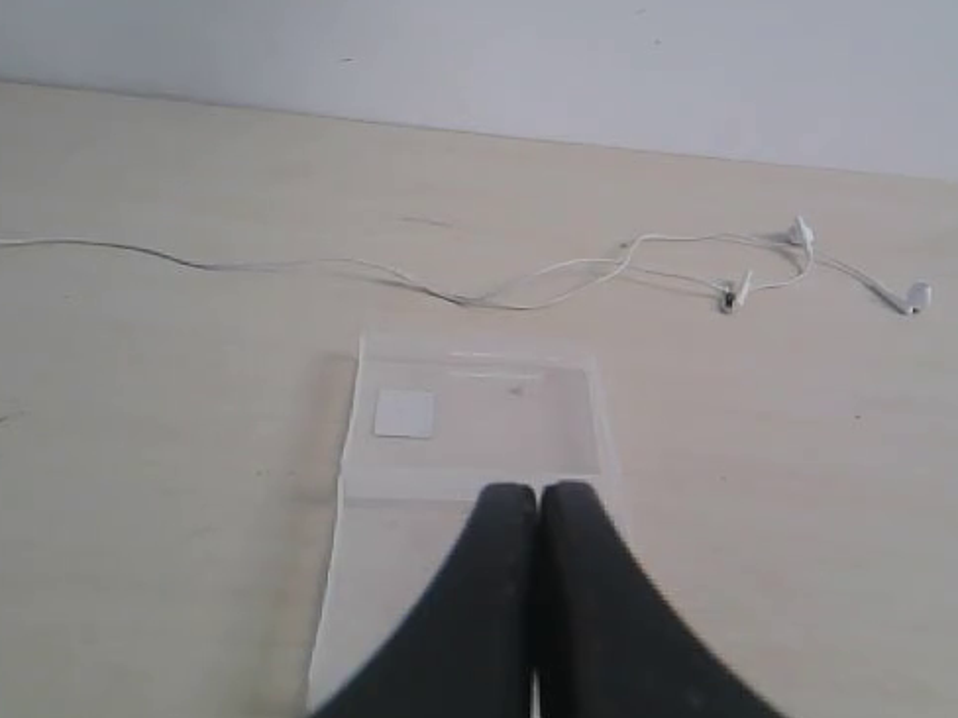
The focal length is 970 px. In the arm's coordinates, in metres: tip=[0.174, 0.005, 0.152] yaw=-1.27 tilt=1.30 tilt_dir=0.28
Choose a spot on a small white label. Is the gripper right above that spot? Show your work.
Small white label: at (403, 412)
Going straight down, the gripper lands: below the image
Gap right in the image ≈ -0.039 m
Gap up in the image ≈ 0.237 m
Image right, in the arm's axes = (cos(yaw), sin(yaw)) = (cos(-1.27), sin(-1.27)) = (0.296, -0.955)
Image up, in the arm's axes = (-sin(yaw), cos(yaw)) = (0.955, 0.296)
Move = gap right × image right + gap up × image up = -0.039 × (0.296, -0.955) + 0.237 × (0.955, 0.296) = (0.215, 0.107) m
Target = tip + move = (0.174, 0.005) + (0.215, 0.107) = (0.389, 0.112) m
Distance to move = √(0.215² + 0.107²) = 0.240 m
Lined up (within 0.02 m)? 0.240 ≥ 0.02, so no
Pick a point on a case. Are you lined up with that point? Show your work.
Case: at (479, 420)
Going straight down, the gripper lands: below the image
Gap right in the image ≈ -0.006 m
Gap up in the image ≈ 0.235 m
Image right, in the arm's axes = (cos(yaw), sin(yaw)) = (cos(-1.27), sin(-1.27)) = (0.296, -0.955)
Image up, in the arm's axes = (-sin(yaw), cos(yaw)) = (0.955, 0.296)
Move = gap right × image right + gap up × image up = -0.006 × (0.296, -0.955) + 0.235 × (0.955, 0.296) = (0.223, 0.075) m
Target = tip + move = (0.174, 0.005) + (0.223, 0.075) = (0.397, 0.080) m
Distance to move = √(0.223² + 0.075²) = 0.235 m
Lined up (within 0.02 m)? 0.235 ≥ 0.02, so no
